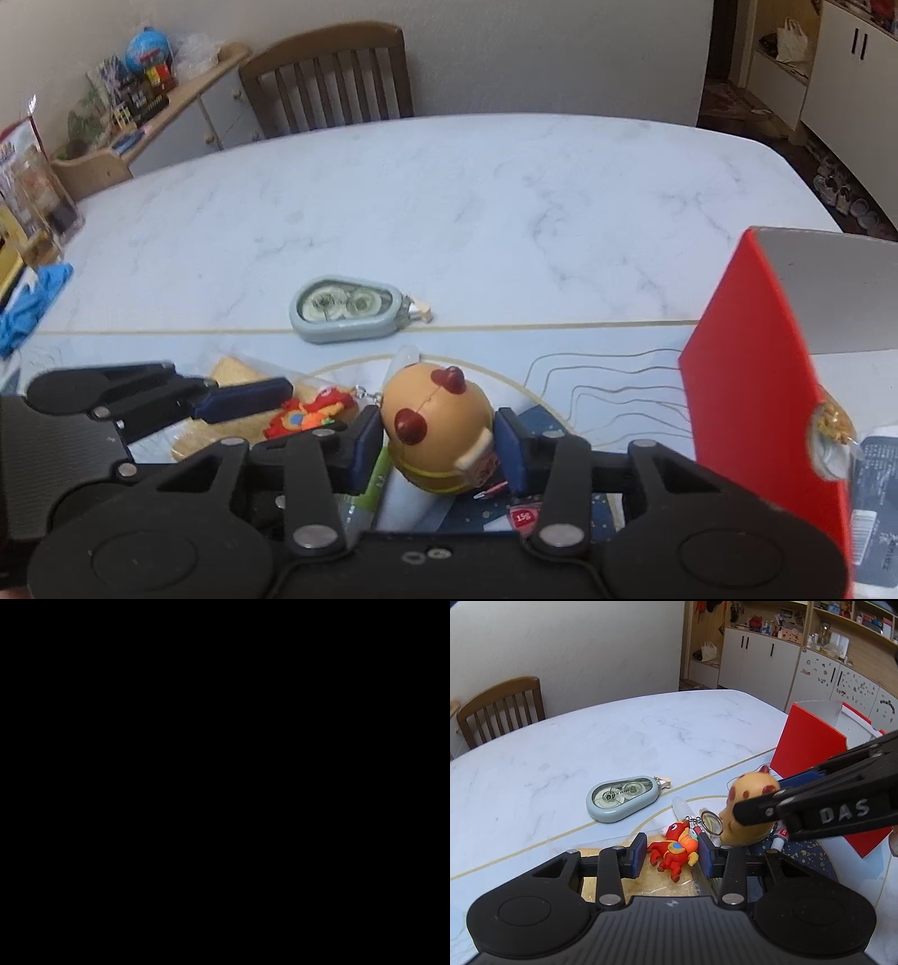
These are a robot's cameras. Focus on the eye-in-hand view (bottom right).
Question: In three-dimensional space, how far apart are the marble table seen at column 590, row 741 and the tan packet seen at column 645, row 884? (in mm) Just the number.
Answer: 251

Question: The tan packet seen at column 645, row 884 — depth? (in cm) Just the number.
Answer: 14.1

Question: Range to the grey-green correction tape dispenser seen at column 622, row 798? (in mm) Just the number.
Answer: 213

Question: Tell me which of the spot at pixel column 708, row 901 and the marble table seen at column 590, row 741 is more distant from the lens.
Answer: marble table seen at column 590, row 741

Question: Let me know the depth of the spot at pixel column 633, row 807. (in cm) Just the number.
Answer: 21.2

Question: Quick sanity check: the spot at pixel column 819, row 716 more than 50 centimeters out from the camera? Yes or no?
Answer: no

